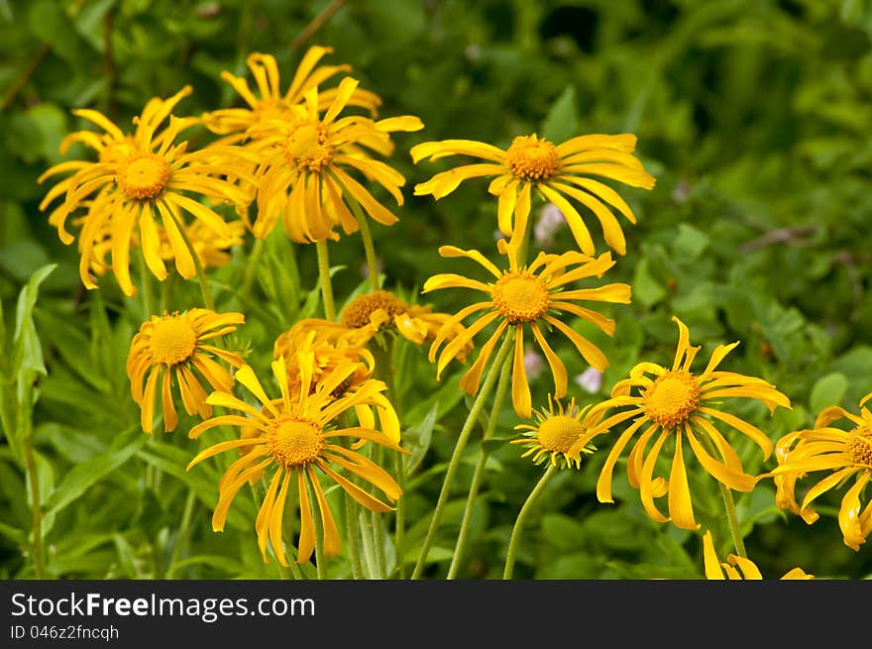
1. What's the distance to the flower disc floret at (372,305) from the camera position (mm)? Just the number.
623
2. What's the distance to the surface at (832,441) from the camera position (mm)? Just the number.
558
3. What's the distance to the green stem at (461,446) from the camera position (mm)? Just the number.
582
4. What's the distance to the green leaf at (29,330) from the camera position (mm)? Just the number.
671
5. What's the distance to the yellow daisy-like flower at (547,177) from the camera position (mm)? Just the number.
600
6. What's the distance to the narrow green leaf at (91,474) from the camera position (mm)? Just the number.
686
